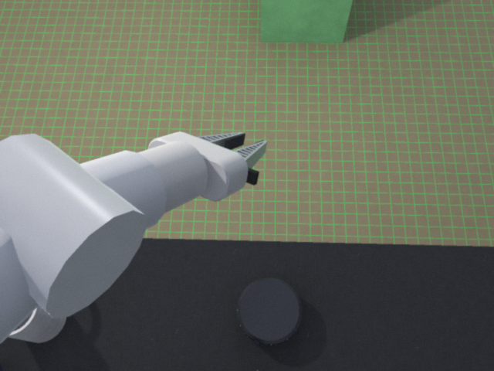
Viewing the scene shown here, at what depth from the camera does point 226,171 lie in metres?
0.370

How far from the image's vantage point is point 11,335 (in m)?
0.572

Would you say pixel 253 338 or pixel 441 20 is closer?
pixel 253 338

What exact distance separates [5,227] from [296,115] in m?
1.556

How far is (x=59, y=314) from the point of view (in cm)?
26.6

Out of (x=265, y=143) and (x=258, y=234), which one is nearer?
(x=265, y=143)

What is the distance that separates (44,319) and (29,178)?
414 millimetres

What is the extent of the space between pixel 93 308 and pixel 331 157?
45.63 inches

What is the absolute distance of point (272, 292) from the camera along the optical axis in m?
0.641

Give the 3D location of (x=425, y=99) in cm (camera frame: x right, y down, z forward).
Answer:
(64.5, -31.1, 176.1)

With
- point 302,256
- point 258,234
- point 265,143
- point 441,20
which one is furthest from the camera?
point 441,20

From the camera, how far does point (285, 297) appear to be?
0.639m

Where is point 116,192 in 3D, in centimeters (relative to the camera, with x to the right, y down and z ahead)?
(-7.7, 0.4, 28.7)

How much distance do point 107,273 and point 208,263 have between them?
0.411 m

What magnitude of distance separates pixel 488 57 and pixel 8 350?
6.005 ft

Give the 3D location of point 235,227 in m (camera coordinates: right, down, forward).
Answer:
(-0.039, 0.138, 1.596)

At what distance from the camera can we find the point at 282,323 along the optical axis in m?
0.626

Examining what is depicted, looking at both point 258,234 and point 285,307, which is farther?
point 258,234

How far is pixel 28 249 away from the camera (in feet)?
0.799

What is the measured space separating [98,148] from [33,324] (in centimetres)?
120.2

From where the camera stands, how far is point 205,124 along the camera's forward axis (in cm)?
174.7

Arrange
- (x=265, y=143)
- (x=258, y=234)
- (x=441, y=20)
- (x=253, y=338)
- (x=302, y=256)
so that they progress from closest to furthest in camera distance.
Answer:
(x=265, y=143) → (x=253, y=338) → (x=302, y=256) → (x=258, y=234) → (x=441, y=20)

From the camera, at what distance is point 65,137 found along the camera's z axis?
5.710 feet
